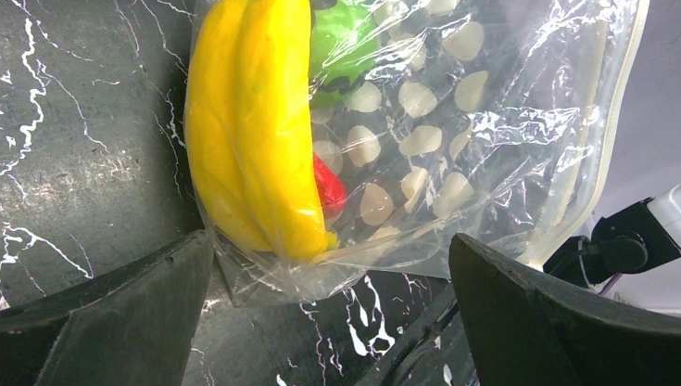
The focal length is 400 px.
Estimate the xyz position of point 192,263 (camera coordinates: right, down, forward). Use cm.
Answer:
(-4.8, 2.2, 12.8)

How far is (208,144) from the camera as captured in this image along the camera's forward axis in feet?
0.624

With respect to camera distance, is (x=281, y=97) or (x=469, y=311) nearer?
(x=469, y=311)

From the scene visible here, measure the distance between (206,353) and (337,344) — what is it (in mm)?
94

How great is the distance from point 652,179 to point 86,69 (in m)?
0.774

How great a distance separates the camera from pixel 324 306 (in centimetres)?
27.2

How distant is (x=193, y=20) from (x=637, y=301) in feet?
2.699

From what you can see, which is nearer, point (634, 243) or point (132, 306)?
point (132, 306)

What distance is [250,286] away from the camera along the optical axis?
9.34 inches

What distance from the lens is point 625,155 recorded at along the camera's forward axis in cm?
65.3

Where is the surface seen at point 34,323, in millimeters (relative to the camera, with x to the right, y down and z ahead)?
(-50, 21, 64)

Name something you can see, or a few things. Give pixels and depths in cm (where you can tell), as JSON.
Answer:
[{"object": "bag", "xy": [469, 134]}, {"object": "yellow banana", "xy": [257, 116], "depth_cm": 17.6}, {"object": "desk", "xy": [61, 106], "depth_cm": 18.8}, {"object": "red chili", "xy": [328, 188]}]

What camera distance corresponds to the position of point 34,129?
17.9 centimetres

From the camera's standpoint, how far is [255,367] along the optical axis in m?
0.229

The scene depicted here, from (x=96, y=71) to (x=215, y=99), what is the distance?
7.0cm

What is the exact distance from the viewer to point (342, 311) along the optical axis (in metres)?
0.281

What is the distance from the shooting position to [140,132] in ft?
0.693

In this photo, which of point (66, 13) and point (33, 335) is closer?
point (33, 335)
